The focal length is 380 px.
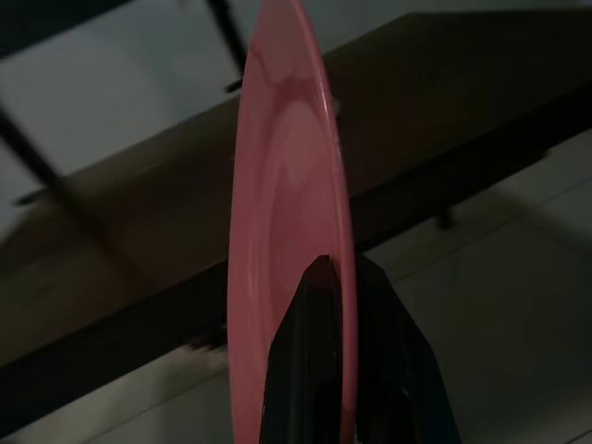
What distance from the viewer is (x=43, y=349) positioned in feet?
1.10

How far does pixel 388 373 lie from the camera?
6.3cm

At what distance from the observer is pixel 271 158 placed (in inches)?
6.88

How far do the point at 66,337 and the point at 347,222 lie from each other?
1.175 ft

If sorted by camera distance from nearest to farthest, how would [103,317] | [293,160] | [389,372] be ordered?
[389,372], [293,160], [103,317]

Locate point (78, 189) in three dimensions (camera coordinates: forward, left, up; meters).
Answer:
(0.854, 0.501, 0.057)

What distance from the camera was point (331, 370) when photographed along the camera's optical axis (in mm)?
66

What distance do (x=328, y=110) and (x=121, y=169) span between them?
872mm

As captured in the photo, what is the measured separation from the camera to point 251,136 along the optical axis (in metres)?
0.19

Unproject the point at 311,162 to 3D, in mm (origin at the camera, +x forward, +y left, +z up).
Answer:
(132, -5, 18)

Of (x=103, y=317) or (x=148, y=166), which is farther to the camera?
(x=148, y=166)

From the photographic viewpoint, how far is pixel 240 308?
0.21m

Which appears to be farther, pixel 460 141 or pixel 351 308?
pixel 460 141

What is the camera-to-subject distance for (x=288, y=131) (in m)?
0.15

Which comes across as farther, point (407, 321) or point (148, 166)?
point (148, 166)

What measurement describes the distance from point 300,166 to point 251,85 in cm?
5.4

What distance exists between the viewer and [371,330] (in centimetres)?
7.1

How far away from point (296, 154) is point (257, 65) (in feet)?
0.15

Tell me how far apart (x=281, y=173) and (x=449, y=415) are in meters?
0.12

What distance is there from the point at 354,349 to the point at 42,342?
1.233ft

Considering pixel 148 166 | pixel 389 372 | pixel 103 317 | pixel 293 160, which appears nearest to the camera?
pixel 389 372

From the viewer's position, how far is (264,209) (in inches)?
7.43

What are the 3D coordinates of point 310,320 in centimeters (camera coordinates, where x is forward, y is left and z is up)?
(7.4, -0.3, -2.1)
